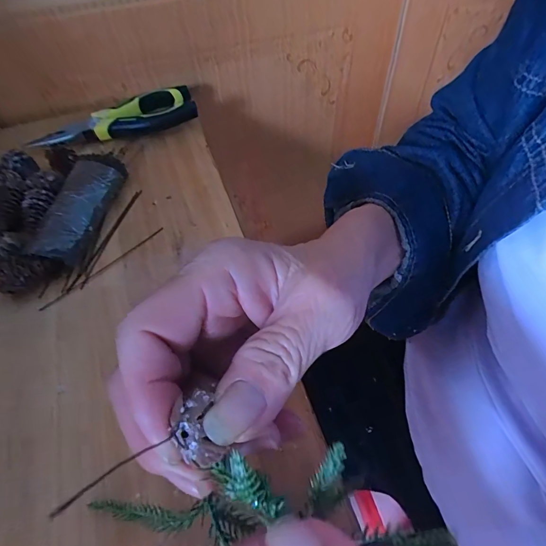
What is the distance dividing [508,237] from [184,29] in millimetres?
350

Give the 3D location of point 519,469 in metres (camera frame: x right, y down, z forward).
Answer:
(0.152, 0.121, 0.227)

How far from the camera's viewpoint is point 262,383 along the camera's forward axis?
0.395ft

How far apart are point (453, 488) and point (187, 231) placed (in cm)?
27.2

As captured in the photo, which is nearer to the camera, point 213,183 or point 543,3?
point 543,3

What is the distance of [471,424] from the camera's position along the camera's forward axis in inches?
10.06

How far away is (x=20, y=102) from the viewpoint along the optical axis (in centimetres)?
38.0

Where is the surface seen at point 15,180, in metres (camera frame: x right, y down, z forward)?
(-0.207, -0.074, 0.296)

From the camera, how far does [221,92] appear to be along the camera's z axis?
41.9cm

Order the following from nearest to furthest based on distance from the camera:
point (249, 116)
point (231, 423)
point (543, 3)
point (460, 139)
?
point (231, 423), point (543, 3), point (460, 139), point (249, 116)

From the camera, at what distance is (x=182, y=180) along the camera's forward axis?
1.047 ft

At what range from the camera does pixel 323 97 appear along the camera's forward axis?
463mm

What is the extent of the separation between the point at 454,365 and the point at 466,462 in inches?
2.58

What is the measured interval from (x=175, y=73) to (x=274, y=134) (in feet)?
0.465

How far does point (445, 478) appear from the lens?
0.269 metres

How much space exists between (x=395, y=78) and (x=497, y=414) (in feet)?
1.338

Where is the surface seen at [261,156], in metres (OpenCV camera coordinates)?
(-0.015, -0.160, 0.507)

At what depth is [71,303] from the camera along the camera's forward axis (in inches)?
9.95

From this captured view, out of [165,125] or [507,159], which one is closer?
[507,159]

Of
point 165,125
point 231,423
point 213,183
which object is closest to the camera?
point 231,423

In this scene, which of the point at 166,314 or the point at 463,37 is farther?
the point at 463,37

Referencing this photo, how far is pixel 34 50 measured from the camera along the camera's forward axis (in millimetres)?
340

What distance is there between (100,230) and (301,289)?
0.209m
